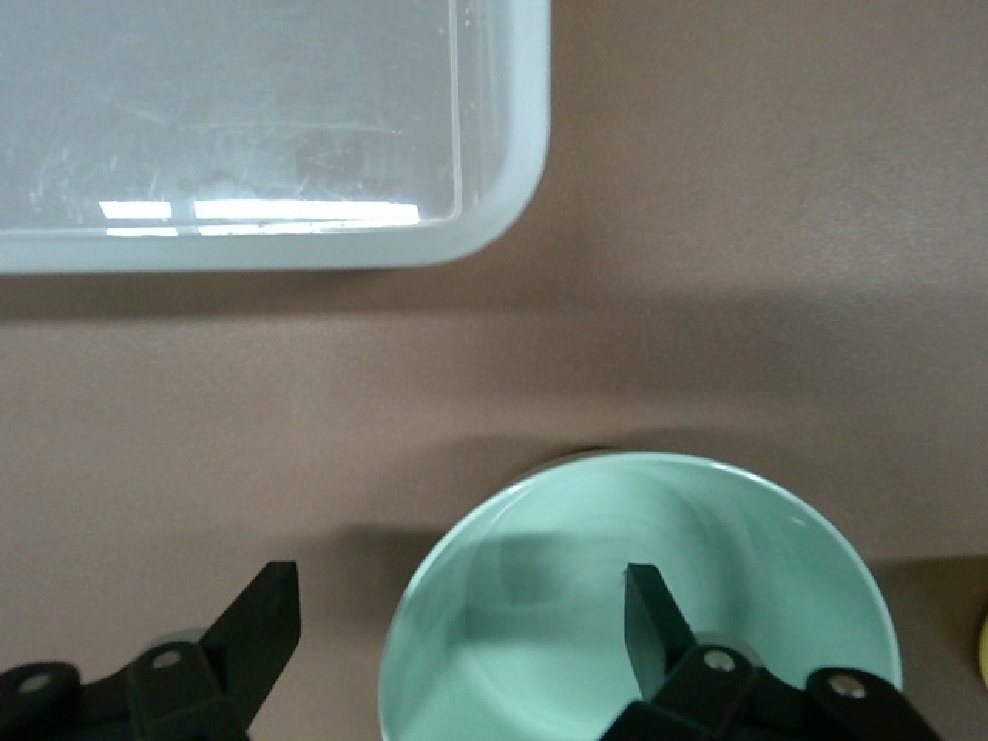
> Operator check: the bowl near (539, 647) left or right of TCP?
right
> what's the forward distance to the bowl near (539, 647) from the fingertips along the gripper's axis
~0.4 inches
